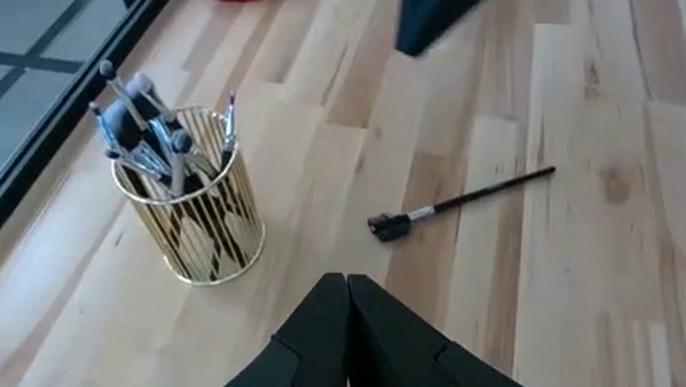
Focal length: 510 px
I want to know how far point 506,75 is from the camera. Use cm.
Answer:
About 48.7 centimeters.
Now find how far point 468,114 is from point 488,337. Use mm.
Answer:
204 millimeters
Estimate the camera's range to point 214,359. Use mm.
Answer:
Approximately 330 millimeters.
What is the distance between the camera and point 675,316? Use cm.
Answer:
Maybe 33.5 centimeters.
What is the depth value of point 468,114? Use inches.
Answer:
18.0 inches or so.
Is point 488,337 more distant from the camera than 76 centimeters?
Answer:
no
